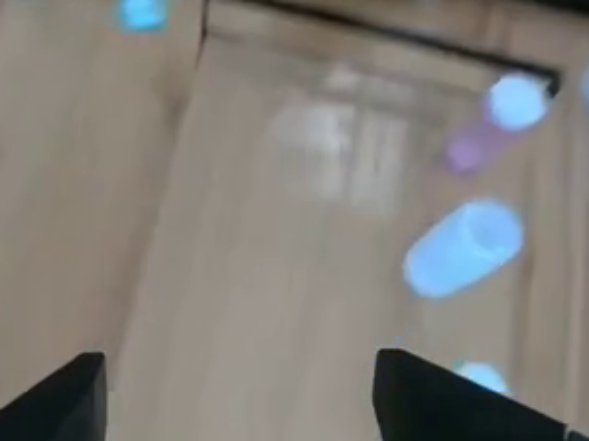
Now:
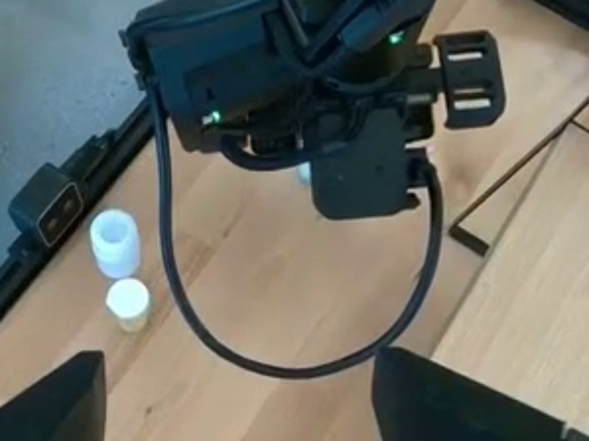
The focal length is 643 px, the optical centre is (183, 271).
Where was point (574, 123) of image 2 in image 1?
[210, 31]
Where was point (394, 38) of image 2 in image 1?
moved
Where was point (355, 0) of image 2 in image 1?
moved
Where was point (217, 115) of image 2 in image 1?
moved
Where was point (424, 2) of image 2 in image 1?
moved
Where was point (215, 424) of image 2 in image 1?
hidden
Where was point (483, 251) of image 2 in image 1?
hidden
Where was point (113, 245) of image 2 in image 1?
out of view
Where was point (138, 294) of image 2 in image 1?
out of view
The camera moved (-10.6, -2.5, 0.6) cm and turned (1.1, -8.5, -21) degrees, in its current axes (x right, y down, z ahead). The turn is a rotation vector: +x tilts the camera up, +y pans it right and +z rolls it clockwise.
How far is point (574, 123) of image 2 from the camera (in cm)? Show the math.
In image 1: (210, 31)
Lens distortion: small
Without the rotation = (210, 31) rotated by (-1.1, 8.5, 21) degrees = (389, 82)
Disparity in x = 389 - 574 = -185 px
Pixels from centre = 389 - 183 = 206 px
Depth = (focal length · move right - pixels from centre · move ahead) / disparity = (643 · (-10.6) - 206 · 0.6) / (-185) = (-6815.8 - 123.6) / (-185) = -6939.4 / (-185) = 37.5 cm
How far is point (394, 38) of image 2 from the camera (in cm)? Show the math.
In image 1: it moved, so can't triangulate
Depth ≈ 26.8 cm
